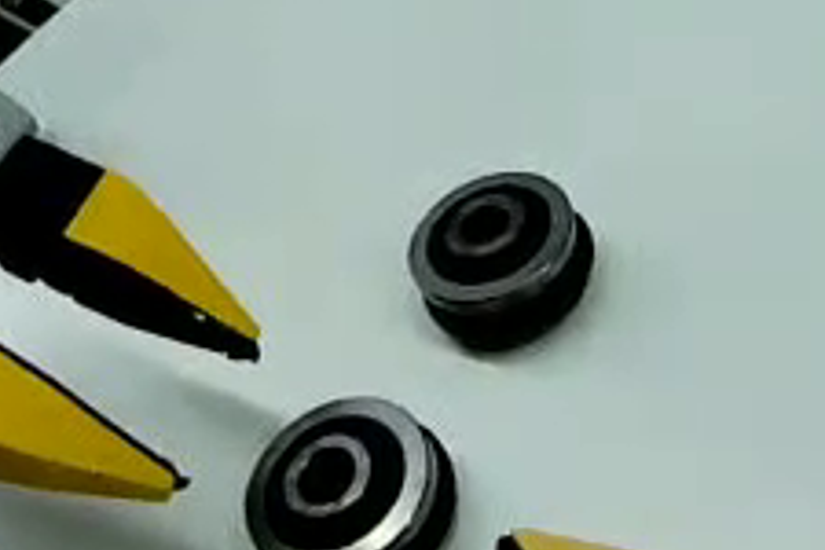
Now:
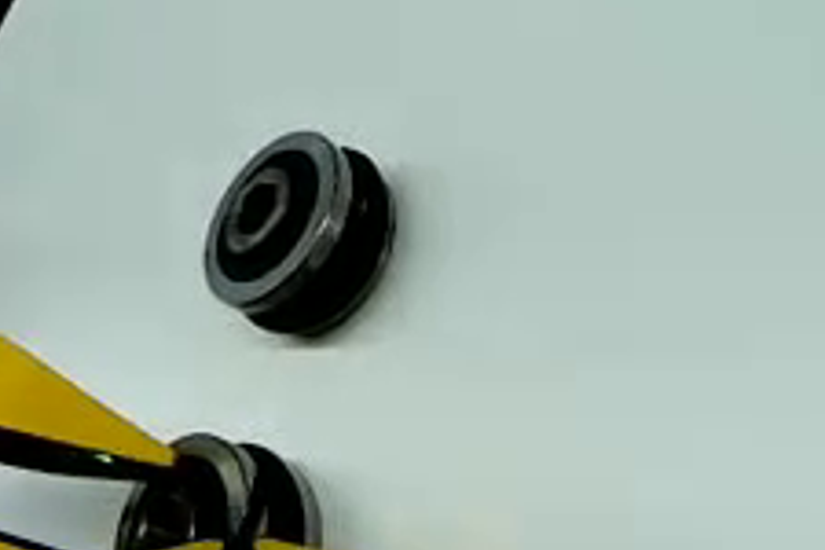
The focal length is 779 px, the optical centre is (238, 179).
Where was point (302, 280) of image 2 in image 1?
[508, 302]
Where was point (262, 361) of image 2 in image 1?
[421, 349]
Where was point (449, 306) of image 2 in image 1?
[628, 367]
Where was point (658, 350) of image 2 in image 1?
[797, 455]
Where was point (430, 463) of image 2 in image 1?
[584, 491]
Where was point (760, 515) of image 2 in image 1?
out of view
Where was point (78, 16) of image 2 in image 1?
out of view
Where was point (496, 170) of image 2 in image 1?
[693, 273]
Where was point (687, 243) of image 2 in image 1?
out of view
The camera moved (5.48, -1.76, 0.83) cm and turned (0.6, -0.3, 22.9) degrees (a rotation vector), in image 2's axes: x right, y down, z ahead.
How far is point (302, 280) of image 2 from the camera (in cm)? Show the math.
In image 1: (508, 302)
Lens distortion: too large to triangulate
Estimated depth ≈ 15.2 cm
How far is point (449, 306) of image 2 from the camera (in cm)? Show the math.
In image 1: (628, 367)
Lens distortion: too large to triangulate
Estimated depth ≈ 14.0 cm
